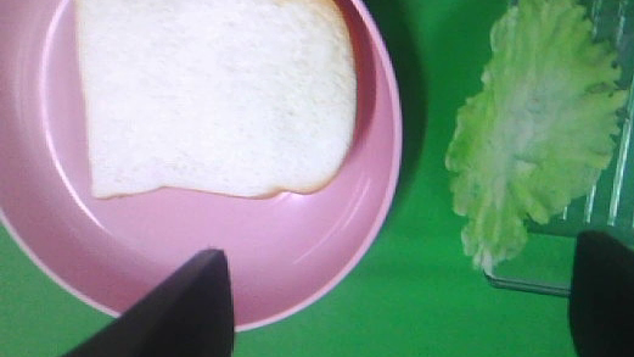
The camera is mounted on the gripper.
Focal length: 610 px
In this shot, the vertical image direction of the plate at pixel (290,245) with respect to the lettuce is down.
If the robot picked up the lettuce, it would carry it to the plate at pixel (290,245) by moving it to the left in the frame.
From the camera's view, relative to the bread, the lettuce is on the right.
